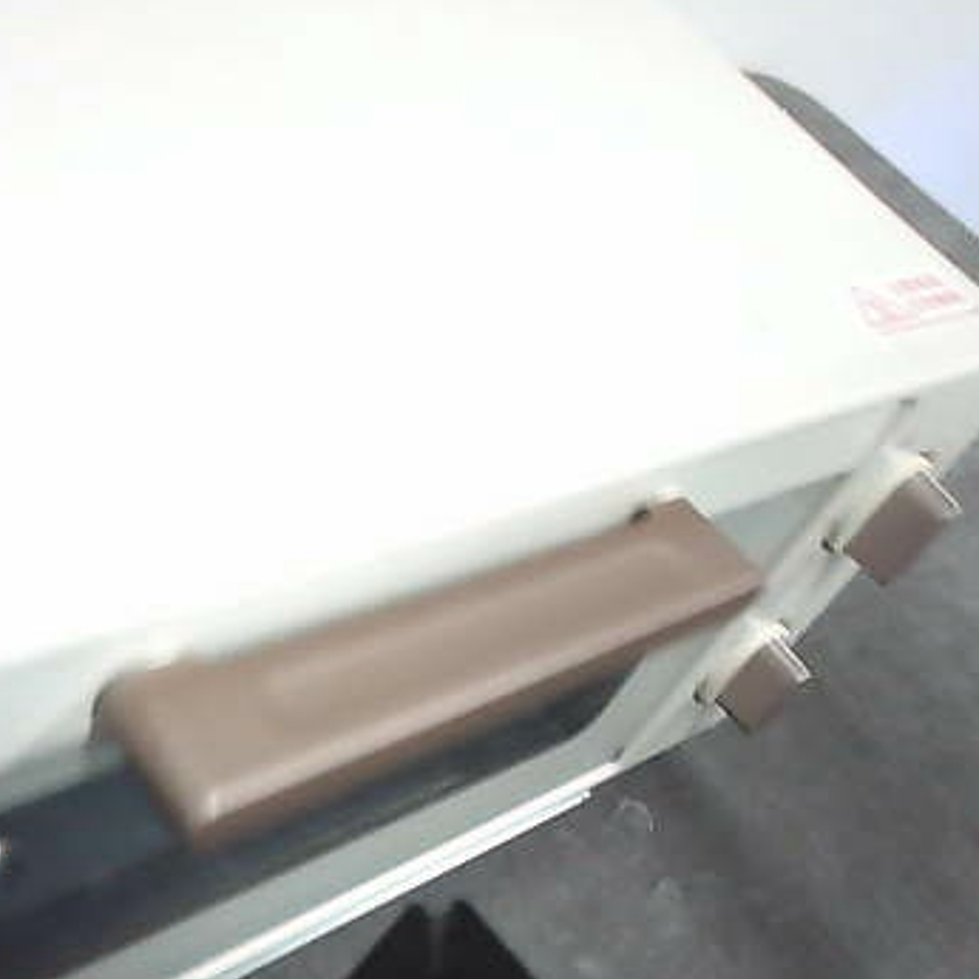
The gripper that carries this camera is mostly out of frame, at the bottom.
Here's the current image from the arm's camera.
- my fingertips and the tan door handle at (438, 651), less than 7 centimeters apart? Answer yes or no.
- No.
